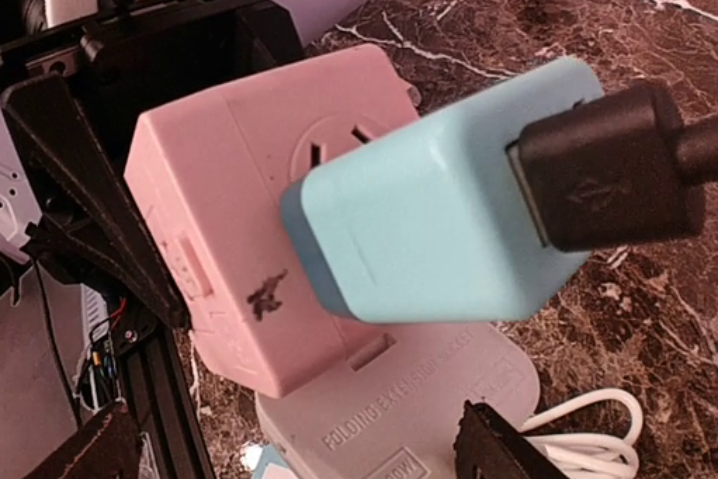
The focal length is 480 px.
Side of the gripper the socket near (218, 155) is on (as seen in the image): left
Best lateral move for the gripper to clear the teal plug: left.
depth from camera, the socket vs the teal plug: farther
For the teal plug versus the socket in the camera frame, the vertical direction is down.
